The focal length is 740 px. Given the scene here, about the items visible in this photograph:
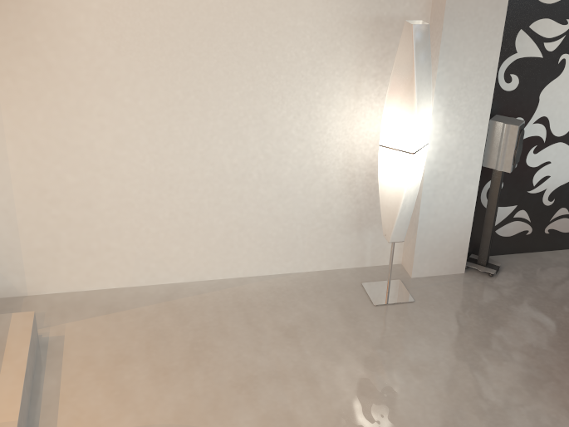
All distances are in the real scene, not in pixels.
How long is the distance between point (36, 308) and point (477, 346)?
2691 mm

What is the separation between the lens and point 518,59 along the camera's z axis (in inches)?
186

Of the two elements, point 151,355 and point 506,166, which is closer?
point 151,355

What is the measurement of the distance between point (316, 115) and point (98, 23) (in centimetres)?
138

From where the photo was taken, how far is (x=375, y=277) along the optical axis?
198 inches

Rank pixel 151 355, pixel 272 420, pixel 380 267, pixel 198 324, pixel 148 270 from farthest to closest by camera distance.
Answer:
pixel 380 267 → pixel 148 270 → pixel 198 324 → pixel 151 355 → pixel 272 420

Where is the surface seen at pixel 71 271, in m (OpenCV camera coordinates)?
(-1.34, 0.36, 4.71)

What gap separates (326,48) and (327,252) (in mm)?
1406

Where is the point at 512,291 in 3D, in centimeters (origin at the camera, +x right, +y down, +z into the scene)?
(155, 53, 493)

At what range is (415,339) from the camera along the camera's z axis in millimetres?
4404

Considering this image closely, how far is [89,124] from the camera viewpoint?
14.2 ft

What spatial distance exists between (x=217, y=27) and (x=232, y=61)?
8.6 inches

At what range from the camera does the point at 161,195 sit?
15.1ft

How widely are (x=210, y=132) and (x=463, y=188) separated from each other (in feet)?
5.57

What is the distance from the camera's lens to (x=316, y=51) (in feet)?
14.5

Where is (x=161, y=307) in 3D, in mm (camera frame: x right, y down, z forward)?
(-765, 589, 4643)

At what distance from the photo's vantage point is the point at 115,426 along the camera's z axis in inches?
145

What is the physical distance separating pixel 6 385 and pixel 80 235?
120cm

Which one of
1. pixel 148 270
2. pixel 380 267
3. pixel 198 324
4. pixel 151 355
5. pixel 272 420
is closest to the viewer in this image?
pixel 272 420

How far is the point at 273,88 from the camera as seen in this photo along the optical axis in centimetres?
446

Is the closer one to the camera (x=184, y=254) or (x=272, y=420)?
(x=272, y=420)

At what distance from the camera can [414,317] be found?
461 centimetres

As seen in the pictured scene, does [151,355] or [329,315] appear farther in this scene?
[329,315]
